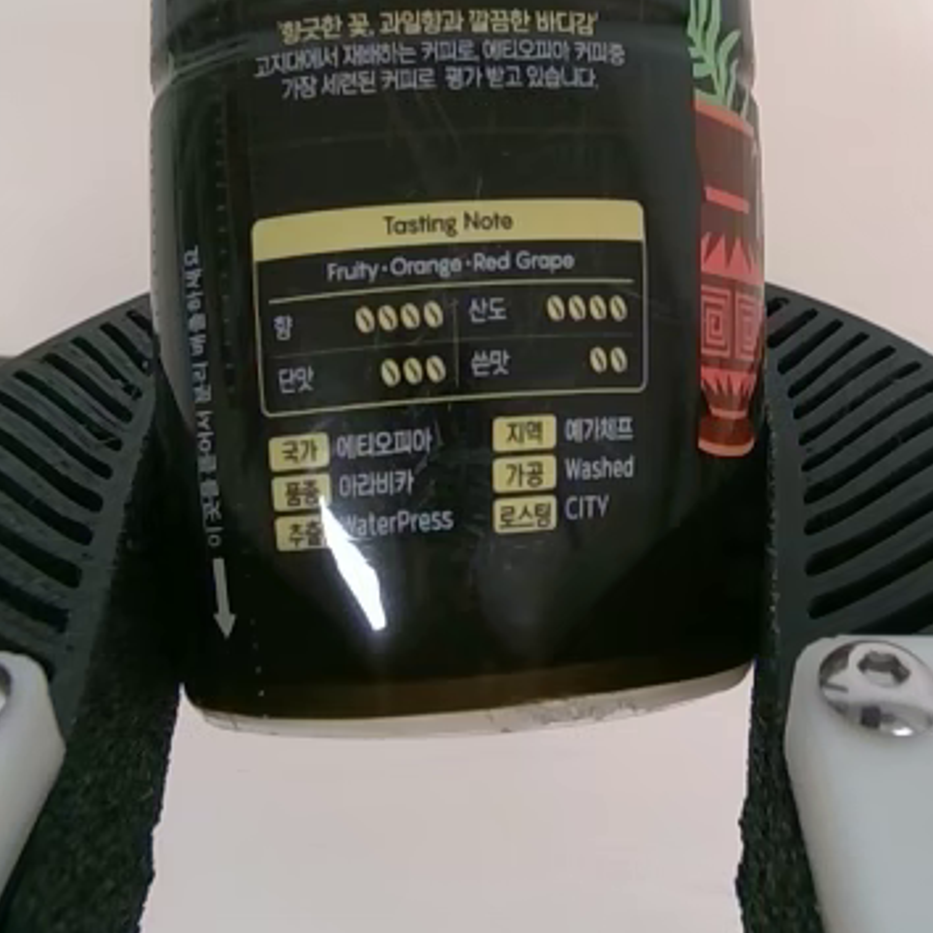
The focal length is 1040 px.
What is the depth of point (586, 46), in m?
0.088
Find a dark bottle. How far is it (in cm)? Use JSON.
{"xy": [462, 264], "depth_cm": 8.4}
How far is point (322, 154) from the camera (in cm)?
8.5
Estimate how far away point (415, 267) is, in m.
0.084
